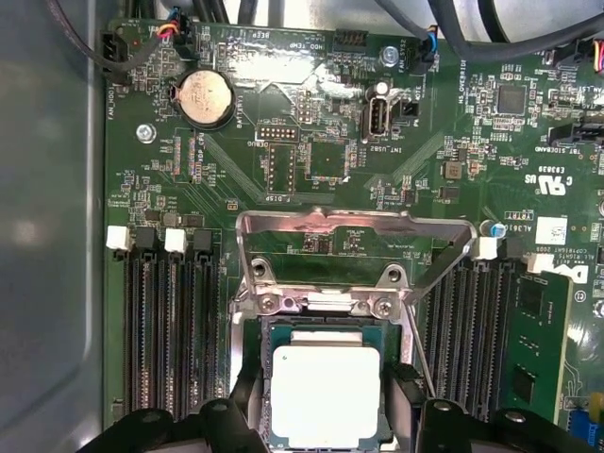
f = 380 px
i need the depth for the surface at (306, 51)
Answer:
~14.8 cm
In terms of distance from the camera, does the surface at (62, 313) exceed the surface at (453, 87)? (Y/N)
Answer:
N
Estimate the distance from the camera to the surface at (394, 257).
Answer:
~15.6 cm
